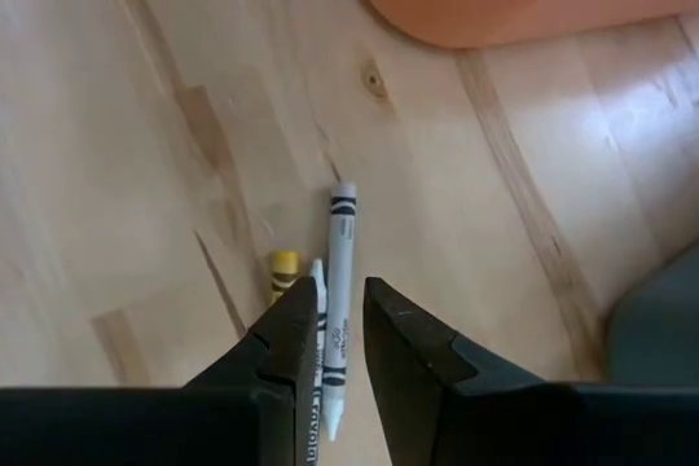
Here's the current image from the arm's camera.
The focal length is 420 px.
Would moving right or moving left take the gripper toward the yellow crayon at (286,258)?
Left.
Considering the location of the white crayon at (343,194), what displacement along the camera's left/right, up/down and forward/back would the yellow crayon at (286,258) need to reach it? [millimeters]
20 mm right; 22 mm up; 4 mm forward.
